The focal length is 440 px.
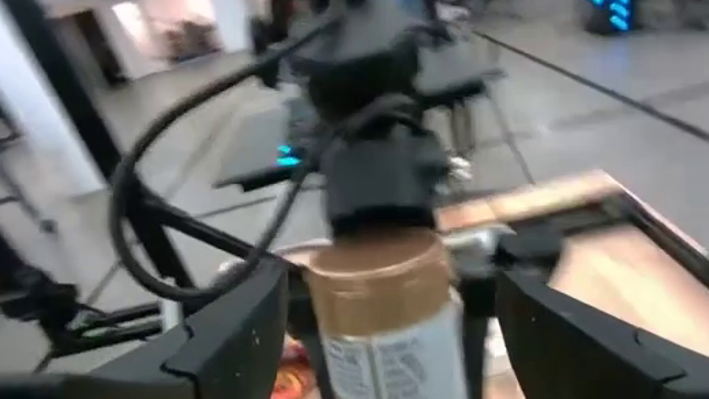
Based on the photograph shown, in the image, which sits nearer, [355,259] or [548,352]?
[548,352]

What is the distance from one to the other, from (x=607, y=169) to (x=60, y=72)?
8.147 ft

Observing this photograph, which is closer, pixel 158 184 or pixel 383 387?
pixel 383 387

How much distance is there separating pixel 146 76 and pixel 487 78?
18.654 feet

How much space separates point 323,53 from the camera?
0.23m

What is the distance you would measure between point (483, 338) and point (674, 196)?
2293mm

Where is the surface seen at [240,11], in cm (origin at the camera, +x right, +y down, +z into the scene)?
(-137.7, -227.2, 539.7)

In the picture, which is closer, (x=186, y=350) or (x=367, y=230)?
(x=186, y=350)

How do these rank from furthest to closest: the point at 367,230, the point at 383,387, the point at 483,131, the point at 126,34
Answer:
1. the point at 126,34
2. the point at 483,131
3. the point at 367,230
4. the point at 383,387

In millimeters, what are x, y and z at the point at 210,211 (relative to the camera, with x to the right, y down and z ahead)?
(-1009, 87, 3100)

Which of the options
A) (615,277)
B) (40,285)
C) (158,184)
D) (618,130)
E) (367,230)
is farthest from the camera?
(158,184)

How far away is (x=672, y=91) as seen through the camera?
2.92 metres

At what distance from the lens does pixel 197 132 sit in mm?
4720

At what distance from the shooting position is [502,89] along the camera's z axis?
12.376 ft

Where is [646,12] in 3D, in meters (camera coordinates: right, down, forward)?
(2.685, -1.714, 4.089)

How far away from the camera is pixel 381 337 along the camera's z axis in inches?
6.69

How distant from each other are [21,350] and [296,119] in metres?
2.07

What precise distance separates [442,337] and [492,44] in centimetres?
532.5

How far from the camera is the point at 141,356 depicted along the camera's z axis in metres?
0.06

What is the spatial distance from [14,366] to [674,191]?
3308mm

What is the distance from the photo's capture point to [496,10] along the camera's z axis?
18.562 ft

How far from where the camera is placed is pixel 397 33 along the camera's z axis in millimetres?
228

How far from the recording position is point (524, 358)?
0.297ft
